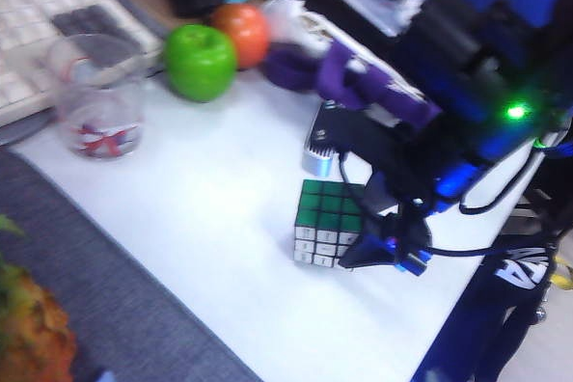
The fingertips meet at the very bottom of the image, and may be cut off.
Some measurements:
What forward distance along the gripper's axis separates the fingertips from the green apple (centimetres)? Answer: 41.1
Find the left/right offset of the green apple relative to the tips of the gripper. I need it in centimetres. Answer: left by 11.2
